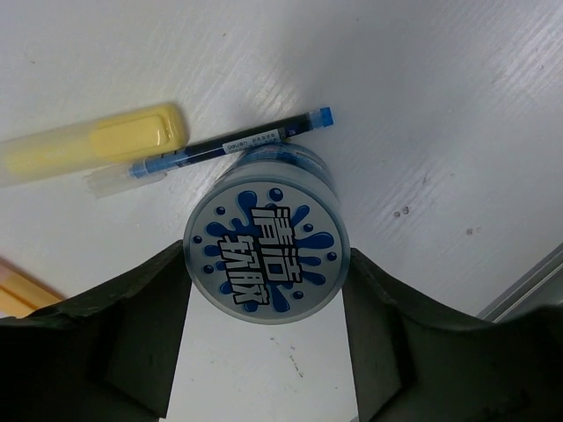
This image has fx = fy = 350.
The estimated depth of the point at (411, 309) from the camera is 8.0 centimeters.
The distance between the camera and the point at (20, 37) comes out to 17.4 centimeters.
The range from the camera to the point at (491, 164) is 18.0 centimeters.
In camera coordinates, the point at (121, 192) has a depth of 20.0 centimeters.
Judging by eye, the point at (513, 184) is 18.3 centimeters from the camera.
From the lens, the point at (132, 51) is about 17.3 centimeters away.
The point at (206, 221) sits 12.4 centimeters from the camera.
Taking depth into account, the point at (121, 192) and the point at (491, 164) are 20.4 centimeters apart.
